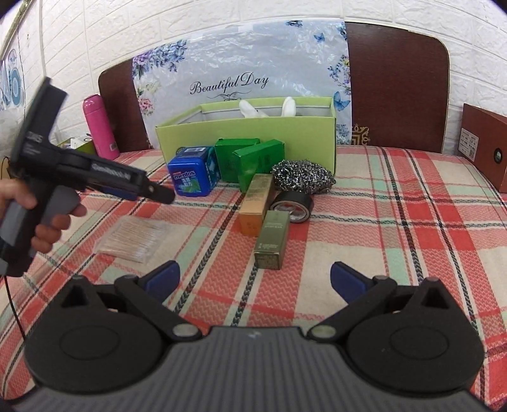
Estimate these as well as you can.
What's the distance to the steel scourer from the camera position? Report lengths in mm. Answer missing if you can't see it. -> 269
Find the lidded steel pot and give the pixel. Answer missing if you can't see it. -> missing
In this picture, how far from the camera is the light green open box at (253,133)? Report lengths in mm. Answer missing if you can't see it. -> 308
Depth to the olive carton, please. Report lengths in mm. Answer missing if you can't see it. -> 205
